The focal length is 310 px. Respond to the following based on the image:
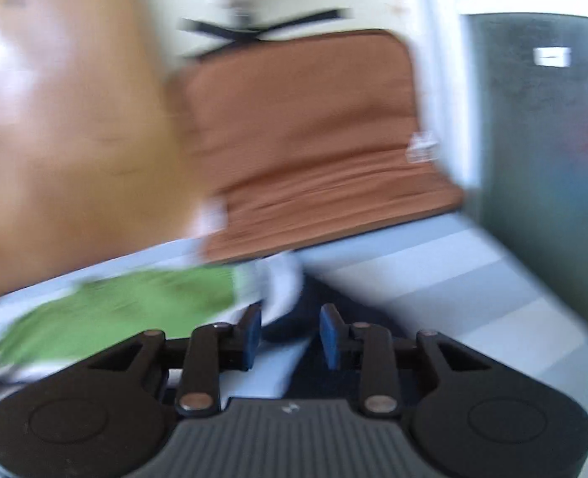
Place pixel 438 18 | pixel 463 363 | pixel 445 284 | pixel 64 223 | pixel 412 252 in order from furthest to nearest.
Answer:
pixel 64 223
pixel 438 18
pixel 412 252
pixel 445 284
pixel 463 363

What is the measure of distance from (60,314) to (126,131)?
0.252m

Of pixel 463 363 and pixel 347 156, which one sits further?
pixel 347 156

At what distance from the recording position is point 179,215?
43.6 centimetres

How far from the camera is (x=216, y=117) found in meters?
0.364

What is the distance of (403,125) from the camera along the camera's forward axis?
39.9 cm

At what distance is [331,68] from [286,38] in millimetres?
69

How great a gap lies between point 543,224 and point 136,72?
545mm

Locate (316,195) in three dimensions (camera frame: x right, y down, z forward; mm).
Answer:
(30, -58, 408)

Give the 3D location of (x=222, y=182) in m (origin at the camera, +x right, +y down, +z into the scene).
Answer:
(-0.097, -0.077, 0.414)

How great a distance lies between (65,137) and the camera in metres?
0.342

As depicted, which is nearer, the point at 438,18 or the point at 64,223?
the point at 438,18

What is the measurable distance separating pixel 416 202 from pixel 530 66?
0.225 metres

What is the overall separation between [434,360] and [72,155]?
1.599 feet

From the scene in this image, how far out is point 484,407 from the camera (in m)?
0.049

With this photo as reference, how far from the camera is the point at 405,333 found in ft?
0.703

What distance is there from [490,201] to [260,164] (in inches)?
13.24

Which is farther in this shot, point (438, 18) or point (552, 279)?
point (438, 18)

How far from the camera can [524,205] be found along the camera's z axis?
0.325 metres

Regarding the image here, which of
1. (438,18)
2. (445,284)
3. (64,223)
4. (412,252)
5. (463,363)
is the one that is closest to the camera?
(463,363)

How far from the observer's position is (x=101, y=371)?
0.198 feet

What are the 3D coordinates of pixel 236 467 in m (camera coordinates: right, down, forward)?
(-0.009, 0.038, 0.040)

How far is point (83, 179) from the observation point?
1.254ft
